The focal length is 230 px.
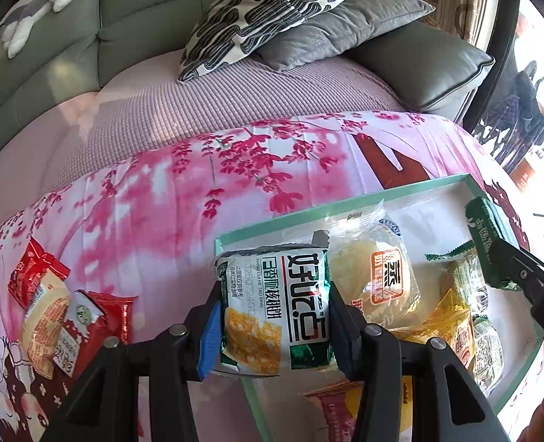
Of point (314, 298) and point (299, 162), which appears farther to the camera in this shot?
point (299, 162)

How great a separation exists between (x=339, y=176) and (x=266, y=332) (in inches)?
6.75

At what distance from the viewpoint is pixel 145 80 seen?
14.11 inches

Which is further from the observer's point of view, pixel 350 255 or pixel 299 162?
pixel 299 162

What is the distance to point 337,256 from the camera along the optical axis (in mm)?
123

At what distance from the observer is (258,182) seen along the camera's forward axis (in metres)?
0.212

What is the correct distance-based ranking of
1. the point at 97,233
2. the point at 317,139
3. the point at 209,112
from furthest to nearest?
the point at 209,112 → the point at 317,139 → the point at 97,233

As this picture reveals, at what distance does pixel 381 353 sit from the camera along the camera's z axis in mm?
60

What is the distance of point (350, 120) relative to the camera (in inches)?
10.70

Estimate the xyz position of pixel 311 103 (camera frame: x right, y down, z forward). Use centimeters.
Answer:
(5.7, -17.2, 30.1)

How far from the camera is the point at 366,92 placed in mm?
340

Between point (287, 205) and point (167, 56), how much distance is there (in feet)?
2.039

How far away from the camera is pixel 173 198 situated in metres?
0.204

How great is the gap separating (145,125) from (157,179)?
0.452 ft

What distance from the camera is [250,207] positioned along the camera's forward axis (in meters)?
0.198

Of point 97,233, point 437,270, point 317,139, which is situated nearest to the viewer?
point 437,270

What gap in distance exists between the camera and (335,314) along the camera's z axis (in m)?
0.087

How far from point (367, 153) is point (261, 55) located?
297 millimetres

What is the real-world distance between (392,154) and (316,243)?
19.9 cm

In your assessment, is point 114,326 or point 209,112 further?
point 209,112

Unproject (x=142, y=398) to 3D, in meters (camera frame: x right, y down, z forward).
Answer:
(-0.095, 0.129, 0.109)

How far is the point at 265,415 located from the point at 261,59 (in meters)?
0.492

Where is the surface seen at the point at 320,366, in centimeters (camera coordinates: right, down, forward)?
(2.2, 6.5, 8.7)
